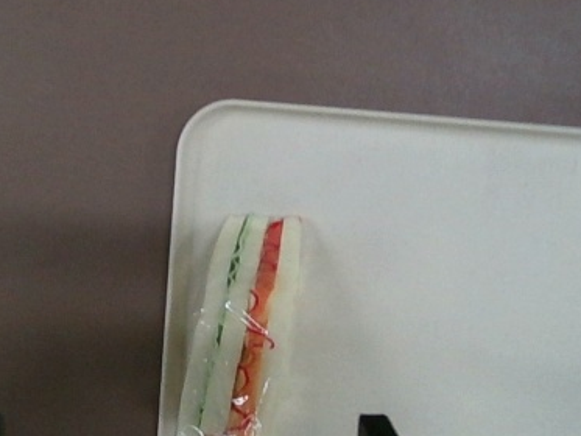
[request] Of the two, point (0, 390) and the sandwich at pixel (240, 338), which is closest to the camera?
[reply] The closer one is the sandwich at pixel (240, 338).
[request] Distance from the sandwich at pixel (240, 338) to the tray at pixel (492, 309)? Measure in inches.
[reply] approx 6.0 inches
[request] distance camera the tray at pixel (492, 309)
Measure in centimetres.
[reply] About 37.0 centimetres.
